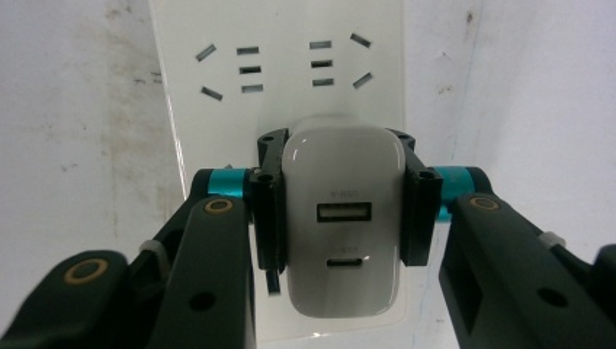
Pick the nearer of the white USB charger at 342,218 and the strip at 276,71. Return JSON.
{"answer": "white USB charger"}

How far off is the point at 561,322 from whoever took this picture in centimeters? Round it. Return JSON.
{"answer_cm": 5}

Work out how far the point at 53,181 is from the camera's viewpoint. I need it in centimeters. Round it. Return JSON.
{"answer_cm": 14}

